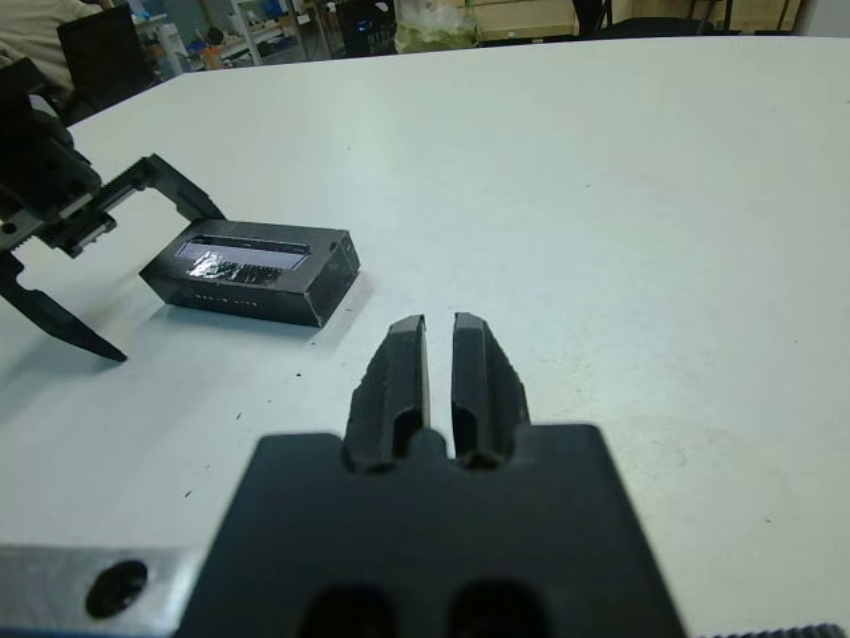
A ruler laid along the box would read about 123 millimetres.
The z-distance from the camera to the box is 212 millimetres.
